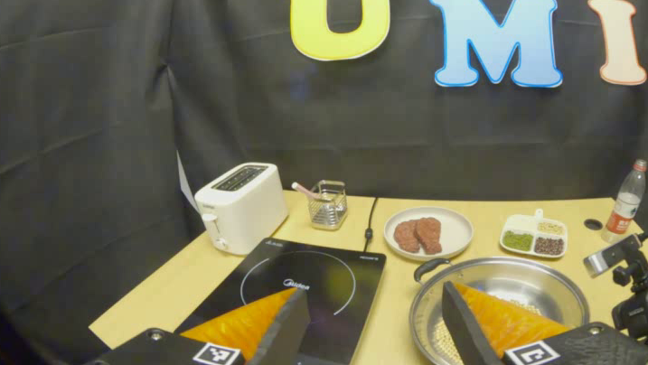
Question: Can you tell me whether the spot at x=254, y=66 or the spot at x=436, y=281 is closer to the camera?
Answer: the spot at x=436, y=281

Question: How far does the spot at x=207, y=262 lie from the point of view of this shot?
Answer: around 658mm

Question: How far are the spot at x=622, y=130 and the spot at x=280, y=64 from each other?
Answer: around 1092mm

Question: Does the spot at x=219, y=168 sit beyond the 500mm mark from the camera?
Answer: yes

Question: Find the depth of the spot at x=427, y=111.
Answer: around 711mm

